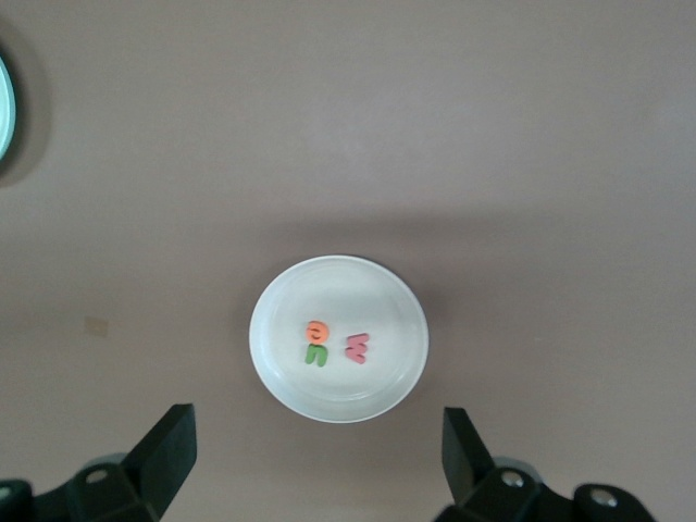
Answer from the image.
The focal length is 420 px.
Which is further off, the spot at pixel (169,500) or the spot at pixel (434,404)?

the spot at pixel (434,404)

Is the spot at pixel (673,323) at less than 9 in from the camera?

no

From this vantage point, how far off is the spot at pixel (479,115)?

17.0 in

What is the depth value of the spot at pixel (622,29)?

16.0 in

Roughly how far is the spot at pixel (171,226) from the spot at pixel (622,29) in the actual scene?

20.1 in

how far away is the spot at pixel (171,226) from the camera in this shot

18.9 in

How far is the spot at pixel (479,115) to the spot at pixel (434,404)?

12.9 in

